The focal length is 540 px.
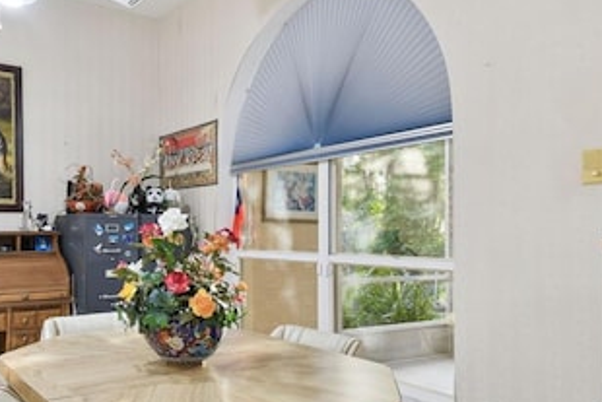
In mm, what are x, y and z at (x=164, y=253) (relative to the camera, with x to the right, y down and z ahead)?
(-501, 190, 1885)

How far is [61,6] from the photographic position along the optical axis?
4267mm

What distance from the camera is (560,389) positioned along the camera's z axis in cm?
223

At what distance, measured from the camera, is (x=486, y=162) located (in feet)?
8.23

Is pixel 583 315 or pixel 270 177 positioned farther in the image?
pixel 270 177

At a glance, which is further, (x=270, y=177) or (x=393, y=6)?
(x=270, y=177)

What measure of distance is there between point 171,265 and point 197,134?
2.60m

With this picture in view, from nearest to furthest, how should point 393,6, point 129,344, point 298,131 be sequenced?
1. point 129,344
2. point 393,6
3. point 298,131

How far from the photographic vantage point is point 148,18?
481cm

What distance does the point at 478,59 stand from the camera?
256 centimetres

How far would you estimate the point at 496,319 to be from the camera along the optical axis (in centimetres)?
244

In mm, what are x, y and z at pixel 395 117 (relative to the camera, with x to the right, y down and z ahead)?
(461, -425, 2965)

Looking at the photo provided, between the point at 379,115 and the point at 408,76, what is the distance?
25 centimetres

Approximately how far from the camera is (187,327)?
184 cm

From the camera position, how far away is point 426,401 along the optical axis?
2.83 m

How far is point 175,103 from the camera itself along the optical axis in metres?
4.61

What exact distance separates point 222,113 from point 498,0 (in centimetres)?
211

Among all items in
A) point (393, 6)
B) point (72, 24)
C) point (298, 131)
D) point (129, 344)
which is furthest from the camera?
point (72, 24)

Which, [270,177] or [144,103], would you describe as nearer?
[270,177]

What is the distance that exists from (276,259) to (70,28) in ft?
8.43

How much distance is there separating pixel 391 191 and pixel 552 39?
3.59 feet

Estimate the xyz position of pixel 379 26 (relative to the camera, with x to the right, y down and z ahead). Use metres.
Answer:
(0.39, -0.94, 3.10)

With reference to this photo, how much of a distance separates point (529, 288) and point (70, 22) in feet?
12.8
